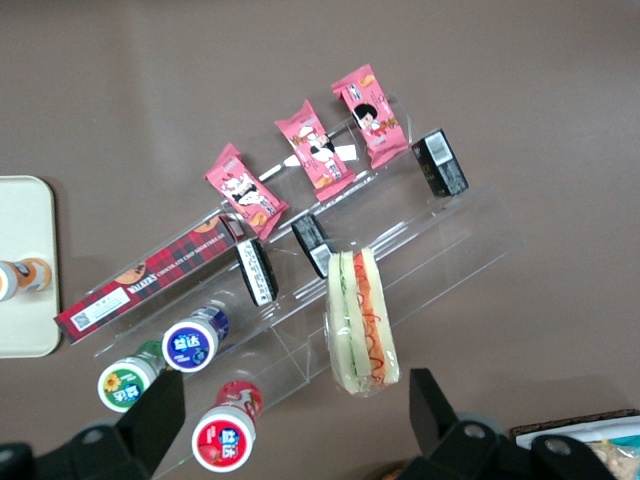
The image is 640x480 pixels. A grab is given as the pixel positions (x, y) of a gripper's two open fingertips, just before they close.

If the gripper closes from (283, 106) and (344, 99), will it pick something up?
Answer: No

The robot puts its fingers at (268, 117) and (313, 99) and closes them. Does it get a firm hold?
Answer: No

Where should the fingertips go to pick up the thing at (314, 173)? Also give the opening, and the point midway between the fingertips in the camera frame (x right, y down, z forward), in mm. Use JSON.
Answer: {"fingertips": [[293, 168], [336, 140]], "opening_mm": 70, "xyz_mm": [-13, -117, 524]}

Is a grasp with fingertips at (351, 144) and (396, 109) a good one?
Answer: Yes

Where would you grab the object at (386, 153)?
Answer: [[348, 134], [393, 109]]

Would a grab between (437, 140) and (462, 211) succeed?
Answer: No

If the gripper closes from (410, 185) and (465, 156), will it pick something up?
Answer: Yes

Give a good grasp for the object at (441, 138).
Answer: [[409, 181], [460, 148]]

